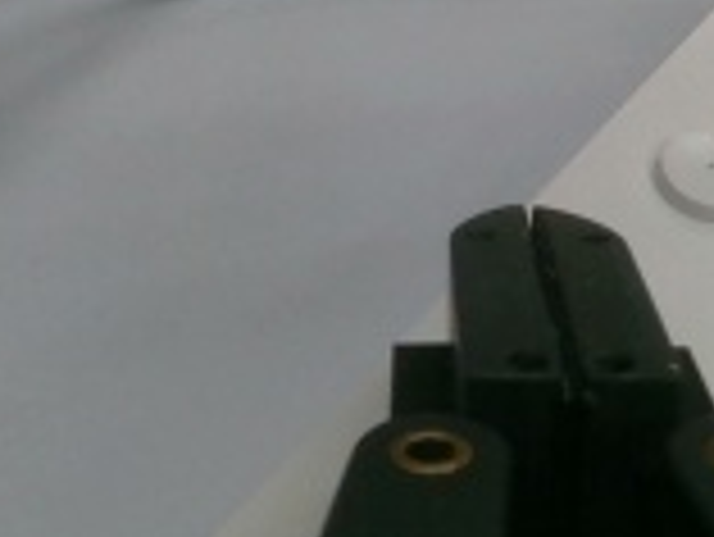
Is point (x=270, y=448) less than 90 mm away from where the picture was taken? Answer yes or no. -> no
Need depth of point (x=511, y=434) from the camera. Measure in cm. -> 7.8 cm from the camera.
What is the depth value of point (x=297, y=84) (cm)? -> Approximately 18.7 cm.
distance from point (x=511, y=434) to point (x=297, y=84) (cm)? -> They're about 12.2 cm apart.
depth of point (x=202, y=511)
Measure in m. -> Depth: 0.135 m.
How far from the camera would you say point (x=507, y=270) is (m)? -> The camera is 0.093 m from point (x=507, y=270).
